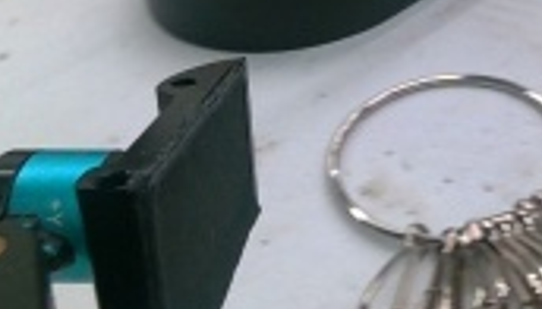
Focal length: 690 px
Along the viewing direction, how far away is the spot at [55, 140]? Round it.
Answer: 29 cm
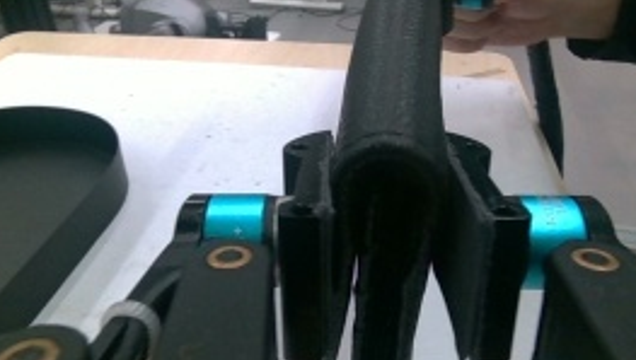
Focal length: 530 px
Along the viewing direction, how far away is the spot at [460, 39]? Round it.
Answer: 33 cm
